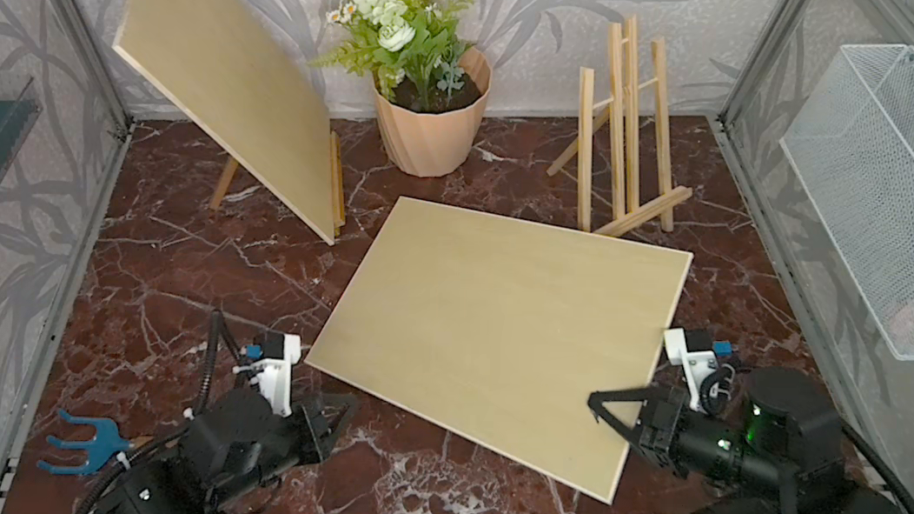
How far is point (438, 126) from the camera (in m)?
1.000
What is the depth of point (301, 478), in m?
0.823
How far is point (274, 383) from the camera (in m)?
0.715
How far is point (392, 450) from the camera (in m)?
0.846
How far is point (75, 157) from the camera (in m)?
1.125
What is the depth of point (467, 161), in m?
1.158
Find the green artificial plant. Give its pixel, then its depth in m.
(413, 38), 0.933 m
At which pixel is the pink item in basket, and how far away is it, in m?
(910, 320), 0.727 m
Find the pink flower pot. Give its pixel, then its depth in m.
(418, 143), 1.040 m
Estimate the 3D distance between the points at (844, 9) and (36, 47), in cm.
125.0
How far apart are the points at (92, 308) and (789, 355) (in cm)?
104.1
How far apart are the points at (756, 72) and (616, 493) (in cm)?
83.7
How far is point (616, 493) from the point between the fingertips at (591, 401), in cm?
9.3
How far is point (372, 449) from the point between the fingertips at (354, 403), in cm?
11.6
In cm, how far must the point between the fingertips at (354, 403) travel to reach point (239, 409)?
20.8
